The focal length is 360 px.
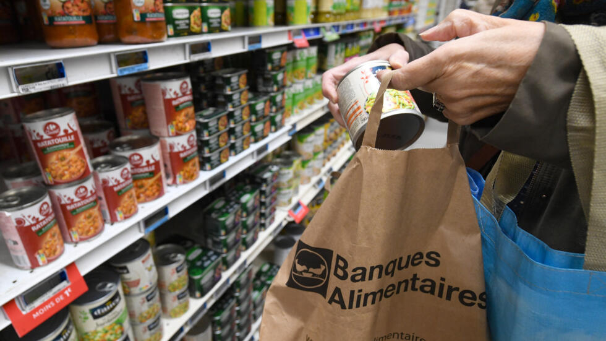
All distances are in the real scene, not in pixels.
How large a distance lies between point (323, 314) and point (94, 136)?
93 cm

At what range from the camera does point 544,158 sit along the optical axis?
511mm

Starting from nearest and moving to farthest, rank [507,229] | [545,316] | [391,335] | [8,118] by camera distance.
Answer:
[545,316] < [507,229] < [391,335] < [8,118]

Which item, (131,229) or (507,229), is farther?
(131,229)

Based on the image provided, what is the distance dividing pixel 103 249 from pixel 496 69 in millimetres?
1029

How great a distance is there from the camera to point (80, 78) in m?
0.83

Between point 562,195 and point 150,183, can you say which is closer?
point 562,195

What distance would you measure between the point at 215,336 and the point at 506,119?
1697 millimetres

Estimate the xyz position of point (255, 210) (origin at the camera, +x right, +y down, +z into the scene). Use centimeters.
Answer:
(-24, 20, 186)

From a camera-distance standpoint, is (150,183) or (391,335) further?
(150,183)

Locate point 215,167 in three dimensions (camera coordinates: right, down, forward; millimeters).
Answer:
(-355, -13, 1477)

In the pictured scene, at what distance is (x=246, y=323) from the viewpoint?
2.01 meters

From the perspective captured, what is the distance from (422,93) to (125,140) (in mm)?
952

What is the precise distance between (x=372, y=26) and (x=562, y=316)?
8.39 ft

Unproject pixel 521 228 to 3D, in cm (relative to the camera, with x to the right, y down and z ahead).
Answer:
(37, 10, 62)

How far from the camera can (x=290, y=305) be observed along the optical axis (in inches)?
29.4

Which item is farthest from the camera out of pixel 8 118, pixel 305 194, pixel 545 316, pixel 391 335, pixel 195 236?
pixel 305 194

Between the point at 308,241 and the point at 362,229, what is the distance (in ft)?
0.36

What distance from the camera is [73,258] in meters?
0.92

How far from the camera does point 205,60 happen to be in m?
1.59

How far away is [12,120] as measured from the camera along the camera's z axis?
43.3 inches

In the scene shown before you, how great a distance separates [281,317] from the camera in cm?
75

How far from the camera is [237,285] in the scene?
6.12 feet
